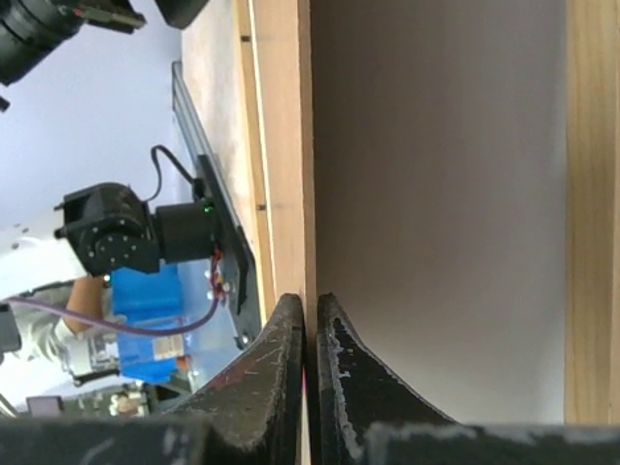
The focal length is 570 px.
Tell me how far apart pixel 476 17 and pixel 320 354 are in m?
0.125

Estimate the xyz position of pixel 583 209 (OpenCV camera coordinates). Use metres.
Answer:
(0.071, -0.006, 0.145)

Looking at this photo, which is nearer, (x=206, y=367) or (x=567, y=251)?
(x=567, y=251)

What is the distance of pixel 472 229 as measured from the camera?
0.193m

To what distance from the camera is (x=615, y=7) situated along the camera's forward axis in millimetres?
125

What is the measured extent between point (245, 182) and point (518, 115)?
36.9cm

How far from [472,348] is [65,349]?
914 mm

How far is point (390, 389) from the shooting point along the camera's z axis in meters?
0.087

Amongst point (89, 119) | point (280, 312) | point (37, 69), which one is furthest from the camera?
point (89, 119)

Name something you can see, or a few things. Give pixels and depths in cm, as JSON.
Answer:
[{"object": "frame rail", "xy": [614, 144], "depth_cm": 13.0}]

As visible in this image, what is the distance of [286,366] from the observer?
0.317ft

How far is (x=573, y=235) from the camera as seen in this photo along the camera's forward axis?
152 millimetres

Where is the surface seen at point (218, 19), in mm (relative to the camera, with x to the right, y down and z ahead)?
(-83, -194, 520)

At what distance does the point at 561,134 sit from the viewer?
0.153 m

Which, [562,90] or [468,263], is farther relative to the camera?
[468,263]

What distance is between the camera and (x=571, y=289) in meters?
0.156

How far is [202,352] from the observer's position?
86.1 centimetres

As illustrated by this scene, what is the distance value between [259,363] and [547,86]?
113mm
